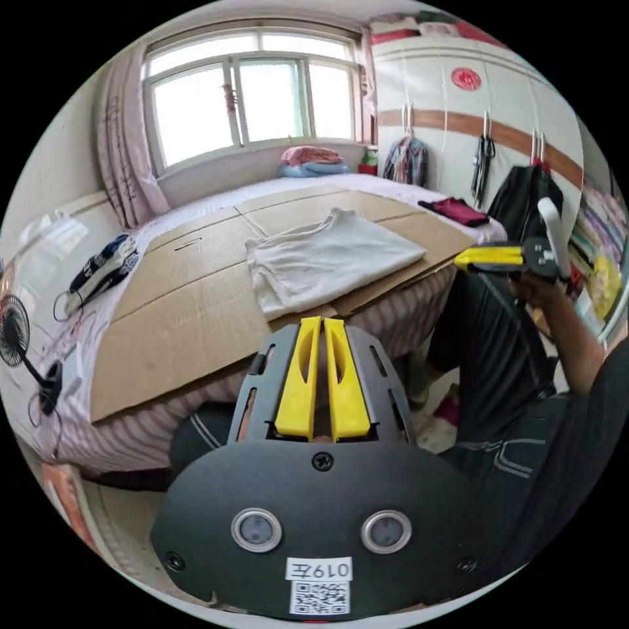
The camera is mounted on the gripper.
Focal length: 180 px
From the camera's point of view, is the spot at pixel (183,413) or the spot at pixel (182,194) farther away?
the spot at pixel (182,194)

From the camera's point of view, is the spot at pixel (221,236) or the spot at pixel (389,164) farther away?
the spot at pixel (389,164)

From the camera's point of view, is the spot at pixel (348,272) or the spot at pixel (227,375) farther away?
the spot at pixel (348,272)

